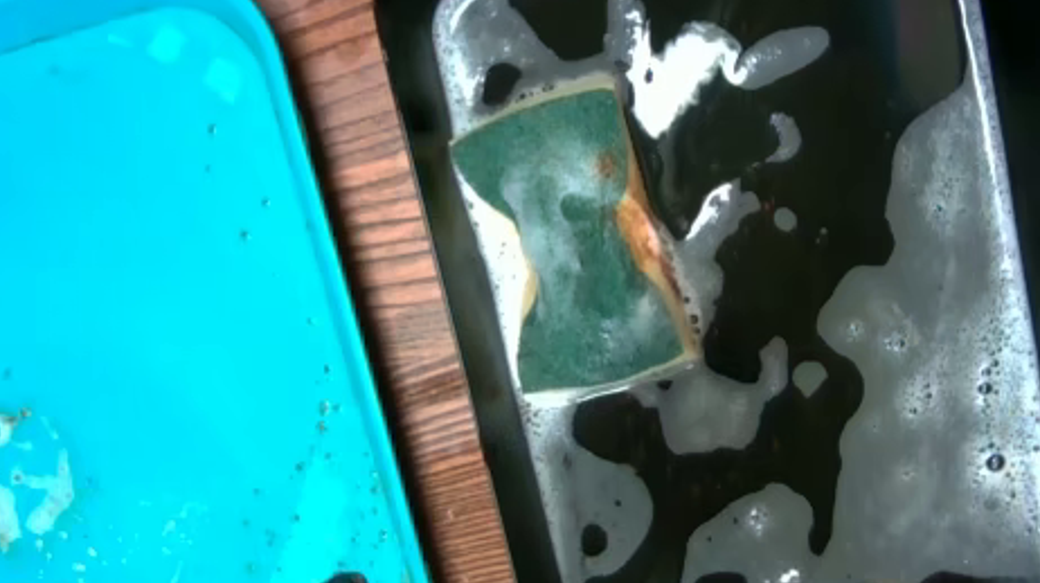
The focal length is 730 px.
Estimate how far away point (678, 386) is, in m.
0.250
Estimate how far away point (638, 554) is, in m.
0.261
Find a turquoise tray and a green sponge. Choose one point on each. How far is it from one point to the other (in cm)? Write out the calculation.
Turquoise tray: pixel (145, 467), depth ≈ 27.4 cm
Green sponge: pixel (545, 160), depth ≈ 21.5 cm
Difference across the image ≈ 18.6 cm
Depth difference = 27.4 − 21.5 = 5.9 cm
Distance = √(difference across the image² + depth difference²) = √(18.6² + 5.9²) = 19.5 cm
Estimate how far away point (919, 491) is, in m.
0.249
